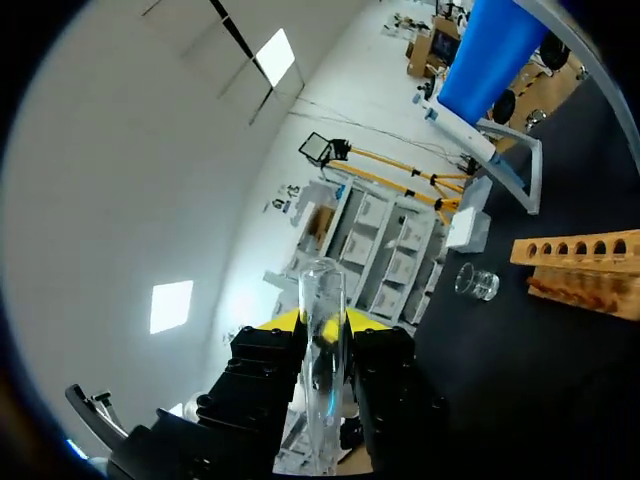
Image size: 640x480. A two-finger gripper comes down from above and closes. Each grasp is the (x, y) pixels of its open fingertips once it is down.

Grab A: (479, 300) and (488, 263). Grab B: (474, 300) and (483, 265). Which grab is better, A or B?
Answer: B

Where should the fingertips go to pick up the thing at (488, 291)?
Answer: [[467, 301], [481, 263]]

